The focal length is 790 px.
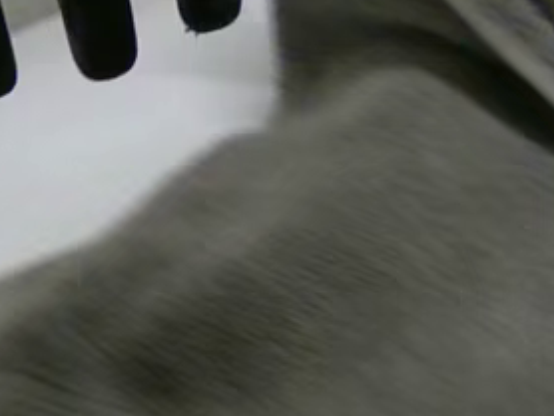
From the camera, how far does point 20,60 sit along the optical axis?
69.5 centimetres

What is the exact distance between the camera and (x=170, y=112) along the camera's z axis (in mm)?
492

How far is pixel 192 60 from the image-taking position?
1.894 feet

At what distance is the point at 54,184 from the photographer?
43.2 cm
